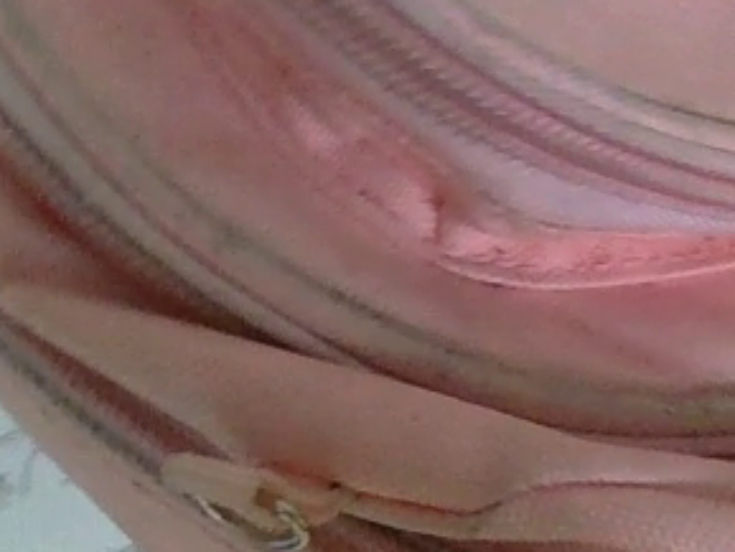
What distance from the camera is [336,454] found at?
8.9cm

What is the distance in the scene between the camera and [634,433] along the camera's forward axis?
0.098 metres

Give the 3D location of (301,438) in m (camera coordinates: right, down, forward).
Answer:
(-0.006, 0.015, 0.090)

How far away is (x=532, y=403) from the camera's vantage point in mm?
97

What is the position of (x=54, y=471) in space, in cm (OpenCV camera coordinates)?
(-7.4, 4.7, 24.6)

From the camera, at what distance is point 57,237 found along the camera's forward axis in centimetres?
10.3

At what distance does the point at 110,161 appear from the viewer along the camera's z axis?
3.88 inches

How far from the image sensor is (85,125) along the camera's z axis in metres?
0.099

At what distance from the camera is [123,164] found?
0.098m

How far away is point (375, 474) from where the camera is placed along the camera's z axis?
0.287 feet

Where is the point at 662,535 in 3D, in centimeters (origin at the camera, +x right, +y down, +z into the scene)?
(2.6, 2.3, 8.3)

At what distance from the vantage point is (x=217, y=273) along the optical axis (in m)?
0.098
